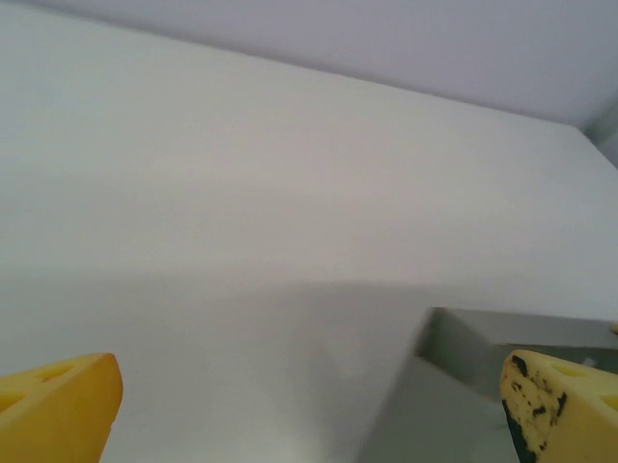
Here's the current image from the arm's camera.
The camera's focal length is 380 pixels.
The distance between the camera and the surface at (x=354, y=324) comes out to 28.5 centimetres.
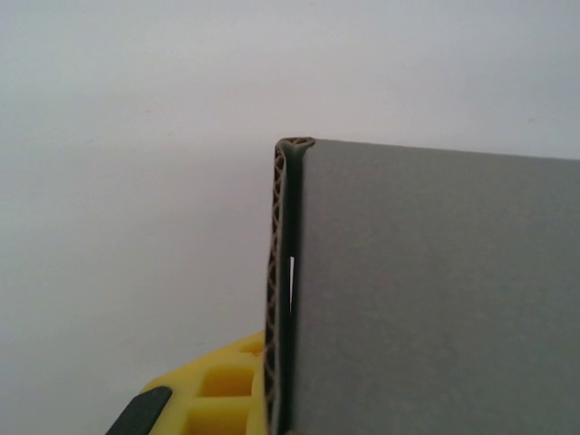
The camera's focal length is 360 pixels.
The distance between the camera and the surface at (x=241, y=244) comes out to 21.2 centimetres.
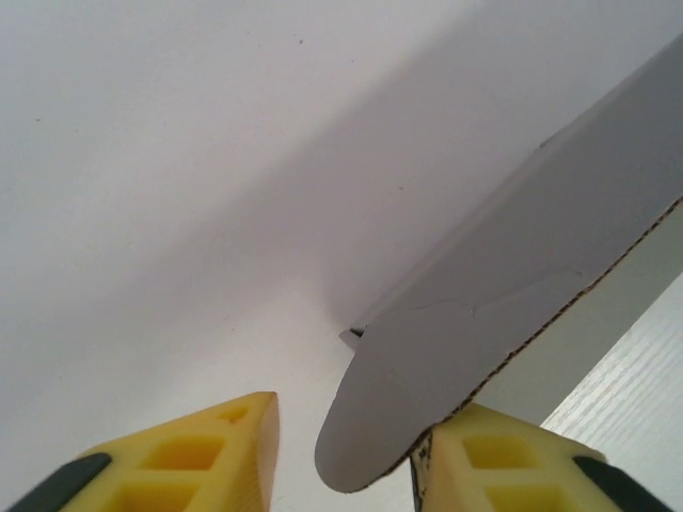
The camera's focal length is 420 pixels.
The distance between the camera and the surface at (x=106, y=184) comes out to 23.3 centimetres.
